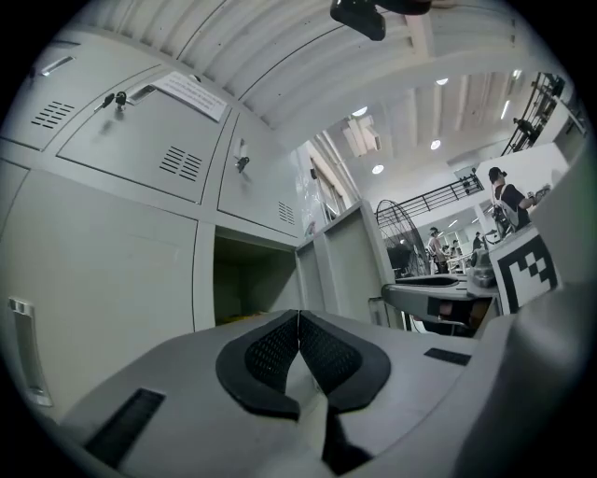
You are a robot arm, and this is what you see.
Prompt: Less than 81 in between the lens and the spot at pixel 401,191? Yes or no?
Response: no

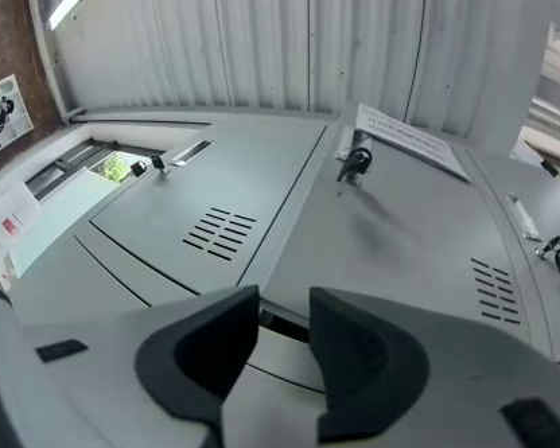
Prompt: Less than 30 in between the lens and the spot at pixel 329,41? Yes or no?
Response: no

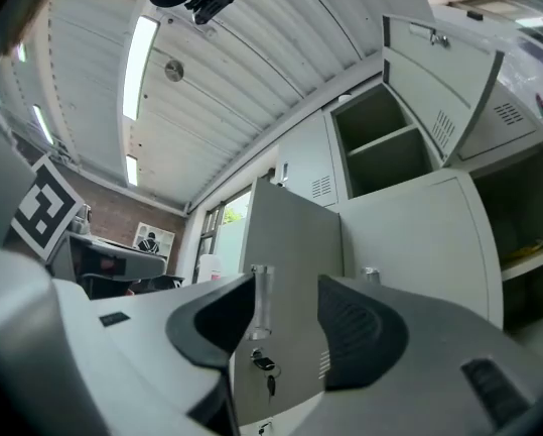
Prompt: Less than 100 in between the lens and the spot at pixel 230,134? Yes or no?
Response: yes

